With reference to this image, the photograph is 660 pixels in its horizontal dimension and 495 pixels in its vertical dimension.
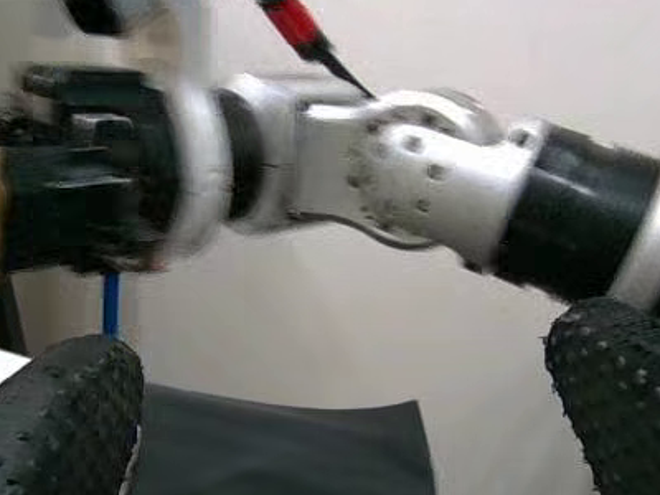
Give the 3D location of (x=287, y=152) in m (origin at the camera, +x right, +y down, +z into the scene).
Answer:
(-0.015, -0.033, 0.239)

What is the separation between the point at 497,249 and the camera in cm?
23.1

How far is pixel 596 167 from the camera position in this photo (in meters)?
0.221

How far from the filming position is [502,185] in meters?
0.222

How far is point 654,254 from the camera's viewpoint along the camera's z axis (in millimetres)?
210

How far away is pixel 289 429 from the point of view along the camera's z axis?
1.345ft

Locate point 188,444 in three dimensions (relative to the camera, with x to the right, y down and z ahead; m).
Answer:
(-0.081, 0.112, 0.376)

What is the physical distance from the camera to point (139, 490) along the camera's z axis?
1.093 feet

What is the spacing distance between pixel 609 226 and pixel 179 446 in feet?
0.859

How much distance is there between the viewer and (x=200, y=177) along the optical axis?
0.207 metres

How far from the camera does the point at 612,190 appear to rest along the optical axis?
0.711 ft

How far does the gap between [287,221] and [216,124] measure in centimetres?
5.6

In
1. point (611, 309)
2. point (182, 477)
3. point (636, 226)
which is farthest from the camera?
point (182, 477)

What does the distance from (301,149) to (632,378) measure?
173mm

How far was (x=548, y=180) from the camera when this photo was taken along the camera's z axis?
22.0cm

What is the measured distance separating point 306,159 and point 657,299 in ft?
0.406

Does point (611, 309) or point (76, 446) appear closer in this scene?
point (76, 446)

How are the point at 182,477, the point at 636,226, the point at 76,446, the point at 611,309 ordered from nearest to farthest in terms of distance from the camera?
the point at 76,446 → the point at 611,309 → the point at 636,226 → the point at 182,477

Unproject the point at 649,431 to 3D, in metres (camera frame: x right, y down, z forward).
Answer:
(0.037, 0.021, 0.078)

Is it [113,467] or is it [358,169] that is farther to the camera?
[358,169]

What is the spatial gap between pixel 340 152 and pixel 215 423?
223 millimetres

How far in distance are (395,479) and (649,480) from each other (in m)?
0.328
